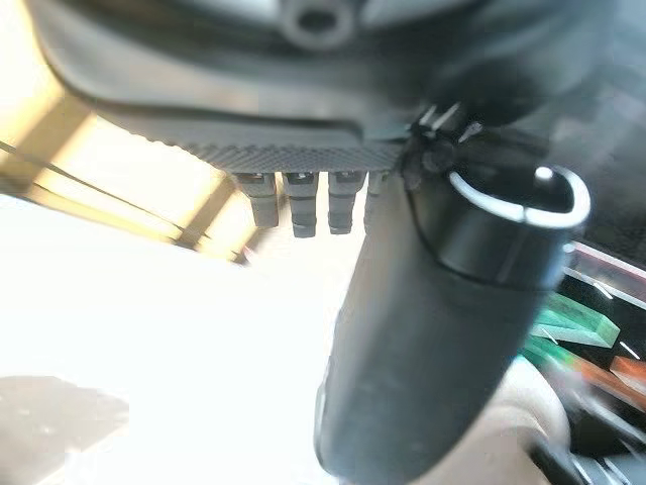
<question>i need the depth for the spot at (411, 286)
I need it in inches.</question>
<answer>The camera is 2.5 in from the spot at (411, 286).</answer>
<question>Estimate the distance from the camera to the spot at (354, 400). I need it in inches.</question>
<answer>3.3 in.</answer>
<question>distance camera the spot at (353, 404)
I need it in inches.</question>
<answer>The depth is 3.3 in.</answer>
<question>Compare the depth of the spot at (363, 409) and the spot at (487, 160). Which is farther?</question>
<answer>The spot at (363, 409) is the more distant one.</answer>
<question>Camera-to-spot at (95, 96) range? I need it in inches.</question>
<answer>The depth is 1.9 in.</answer>
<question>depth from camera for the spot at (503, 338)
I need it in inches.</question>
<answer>That's 2.4 in.</answer>
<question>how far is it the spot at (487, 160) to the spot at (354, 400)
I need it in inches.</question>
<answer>That's roughly 2.6 in.</answer>
